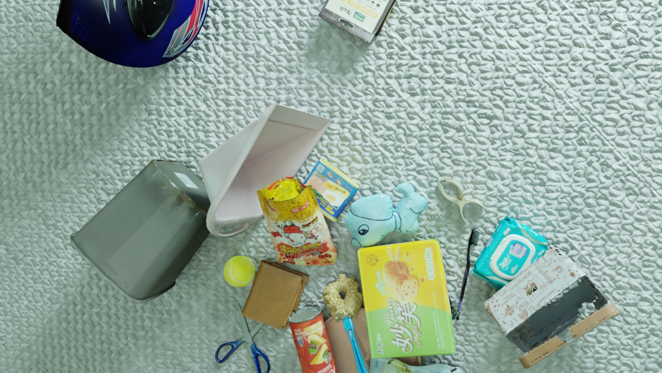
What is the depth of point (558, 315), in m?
0.760
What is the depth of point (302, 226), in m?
0.890
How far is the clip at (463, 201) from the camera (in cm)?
90.9
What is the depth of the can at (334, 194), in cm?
94.1
